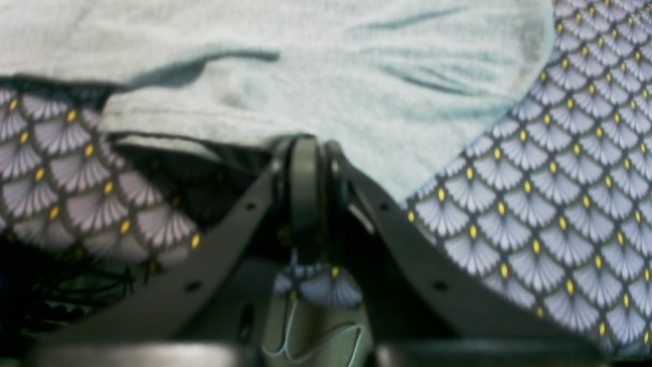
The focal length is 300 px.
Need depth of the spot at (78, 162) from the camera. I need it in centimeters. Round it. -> 17 centimeters
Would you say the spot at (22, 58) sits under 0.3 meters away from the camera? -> yes
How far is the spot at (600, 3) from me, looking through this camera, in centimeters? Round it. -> 27 centimeters
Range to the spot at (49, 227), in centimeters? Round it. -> 16 centimeters
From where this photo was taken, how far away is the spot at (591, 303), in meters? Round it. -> 0.18 meters
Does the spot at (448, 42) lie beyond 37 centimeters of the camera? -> no
